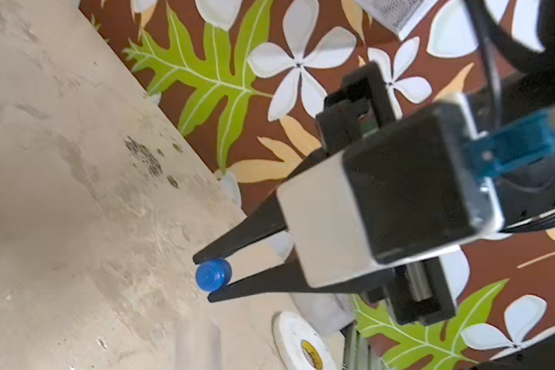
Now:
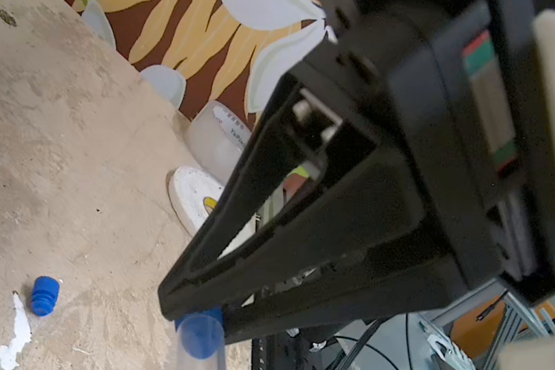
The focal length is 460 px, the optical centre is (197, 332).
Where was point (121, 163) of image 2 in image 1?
[239, 300]
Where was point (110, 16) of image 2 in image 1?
[241, 186]
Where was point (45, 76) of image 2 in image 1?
[193, 226]
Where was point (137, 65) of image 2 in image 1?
hidden
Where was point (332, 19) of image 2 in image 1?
moved
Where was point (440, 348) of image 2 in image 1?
out of view
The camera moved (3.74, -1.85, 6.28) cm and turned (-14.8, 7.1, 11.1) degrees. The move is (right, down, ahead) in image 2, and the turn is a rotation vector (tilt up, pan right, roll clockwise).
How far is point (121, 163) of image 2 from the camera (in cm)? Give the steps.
Match in image 1: (239, 300)
Lens distortion: small, but non-square pixels can throw off triangulation
Depth by eye ≈ 44.3 cm
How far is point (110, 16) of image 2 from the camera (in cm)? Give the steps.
Match in image 1: (241, 186)
Lens distortion: small, but non-square pixels can throw off triangulation
Depth by eye ≈ 60.7 cm
